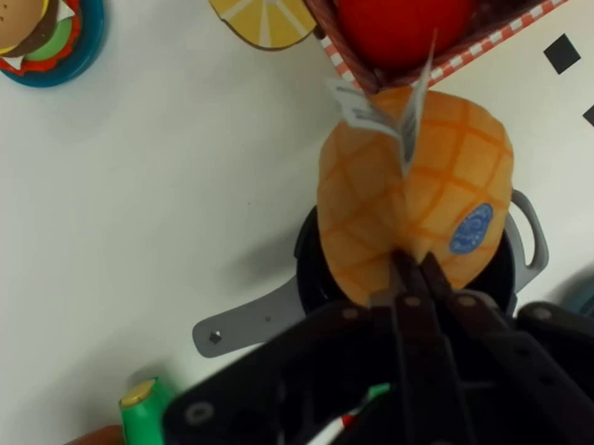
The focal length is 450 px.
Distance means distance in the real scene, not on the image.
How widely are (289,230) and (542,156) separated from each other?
182 mm

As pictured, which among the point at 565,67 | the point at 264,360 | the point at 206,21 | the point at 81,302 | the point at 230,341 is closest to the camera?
the point at 264,360

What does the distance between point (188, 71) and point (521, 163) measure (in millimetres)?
243

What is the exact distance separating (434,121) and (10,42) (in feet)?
0.904

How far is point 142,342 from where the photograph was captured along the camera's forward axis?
348 mm

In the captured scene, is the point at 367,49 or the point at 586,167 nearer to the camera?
the point at 367,49

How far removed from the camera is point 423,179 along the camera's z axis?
0.156 meters

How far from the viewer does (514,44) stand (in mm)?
297

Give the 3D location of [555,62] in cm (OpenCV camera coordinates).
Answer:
(17.3, -10.7, 29.4)

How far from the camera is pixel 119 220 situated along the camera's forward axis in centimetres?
34.6

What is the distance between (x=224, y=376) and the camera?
0.098 m

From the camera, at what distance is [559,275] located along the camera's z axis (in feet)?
0.984

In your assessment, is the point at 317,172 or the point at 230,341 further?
the point at 317,172

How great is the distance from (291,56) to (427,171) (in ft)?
0.644

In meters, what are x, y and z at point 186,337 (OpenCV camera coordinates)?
(-0.081, 0.085, 0.343)

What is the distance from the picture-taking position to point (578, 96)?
0.960 feet

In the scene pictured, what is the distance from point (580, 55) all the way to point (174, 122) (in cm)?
28.3

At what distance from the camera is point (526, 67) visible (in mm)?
297

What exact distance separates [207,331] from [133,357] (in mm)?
124

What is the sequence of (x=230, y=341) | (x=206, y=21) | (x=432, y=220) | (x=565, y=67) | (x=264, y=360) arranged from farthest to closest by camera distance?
(x=206, y=21)
(x=565, y=67)
(x=230, y=341)
(x=432, y=220)
(x=264, y=360)

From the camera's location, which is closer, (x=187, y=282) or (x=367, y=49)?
(x=367, y=49)

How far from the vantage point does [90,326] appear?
1.163 ft

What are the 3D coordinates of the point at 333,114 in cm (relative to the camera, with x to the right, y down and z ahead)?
(2.6, -7.6, 31.7)
